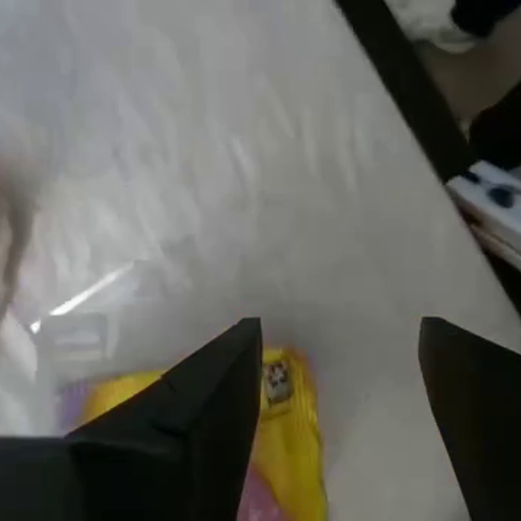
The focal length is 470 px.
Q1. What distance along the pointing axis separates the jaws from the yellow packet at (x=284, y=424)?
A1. about 2.1 centimetres

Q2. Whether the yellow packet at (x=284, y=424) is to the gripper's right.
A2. no

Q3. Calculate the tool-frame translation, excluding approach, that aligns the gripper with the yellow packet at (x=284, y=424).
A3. left 1.5 centimetres, down 3.9 centimetres

